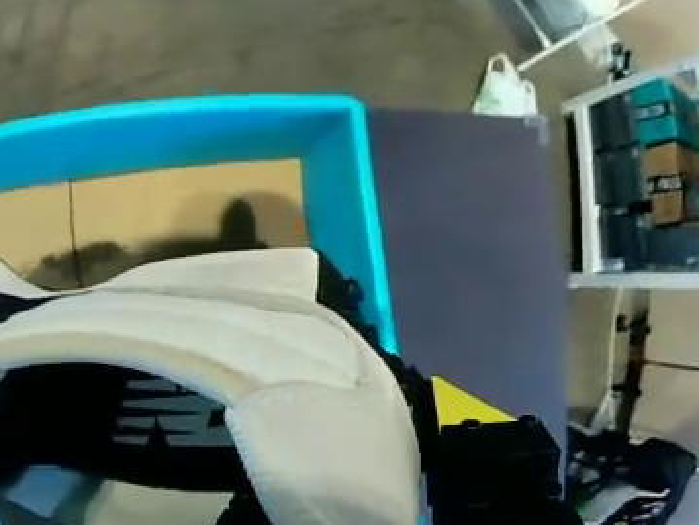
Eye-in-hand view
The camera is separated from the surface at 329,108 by 232 mm.
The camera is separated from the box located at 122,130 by 209 mm.
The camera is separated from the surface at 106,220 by 304 mm.
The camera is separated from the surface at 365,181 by 239 mm.
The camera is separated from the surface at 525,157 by 464 mm.
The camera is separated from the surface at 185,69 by 1026 mm.
